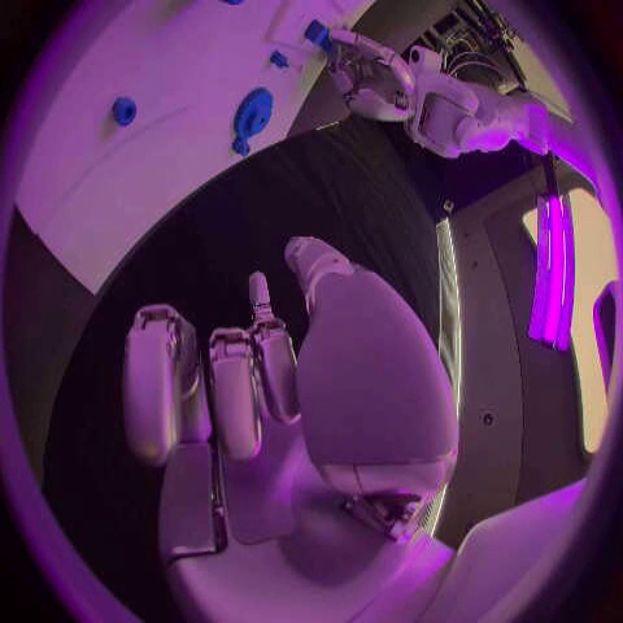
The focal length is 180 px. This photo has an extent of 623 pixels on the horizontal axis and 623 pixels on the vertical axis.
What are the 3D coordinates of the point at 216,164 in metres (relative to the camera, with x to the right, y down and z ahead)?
(-0.128, -0.167, 0.197)

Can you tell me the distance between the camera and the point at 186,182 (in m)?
0.169

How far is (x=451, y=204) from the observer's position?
1987 millimetres

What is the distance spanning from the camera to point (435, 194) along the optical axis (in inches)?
81.49

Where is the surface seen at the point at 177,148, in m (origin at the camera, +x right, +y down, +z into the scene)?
(-0.128, -0.129, 0.117)

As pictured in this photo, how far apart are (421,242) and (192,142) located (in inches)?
81.48

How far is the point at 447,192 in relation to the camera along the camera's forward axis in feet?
6.354

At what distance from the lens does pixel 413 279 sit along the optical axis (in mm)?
1317

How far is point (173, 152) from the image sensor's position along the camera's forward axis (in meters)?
0.116

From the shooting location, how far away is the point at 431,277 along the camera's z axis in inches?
62.67

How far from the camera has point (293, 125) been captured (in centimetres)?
29.6

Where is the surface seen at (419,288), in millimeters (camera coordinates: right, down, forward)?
(991, -159, 1355)

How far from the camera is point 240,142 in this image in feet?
0.627
